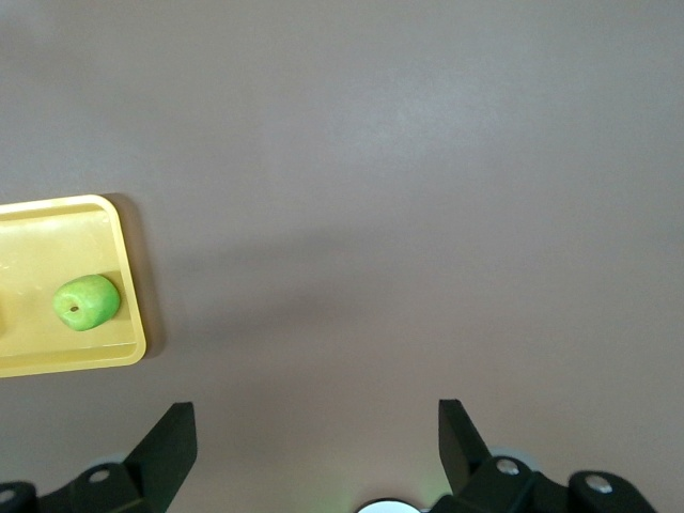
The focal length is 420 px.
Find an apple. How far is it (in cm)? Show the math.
Position in the image: (88, 301)
Edge pixels: (75, 278), (98, 325)
Size in pixels = sqrt((98 - 75)^2 + (325 - 278)^2) = 52 px
True size: about 7.5 cm
Distance = focal length * true size / size in pixels = 420 * 7.5 / 52 = 60.6 cm
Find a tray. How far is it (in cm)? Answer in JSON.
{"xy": [42, 219], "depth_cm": 61.8}
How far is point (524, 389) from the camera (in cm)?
65.2
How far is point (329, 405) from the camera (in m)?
0.668
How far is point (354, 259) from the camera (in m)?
0.619
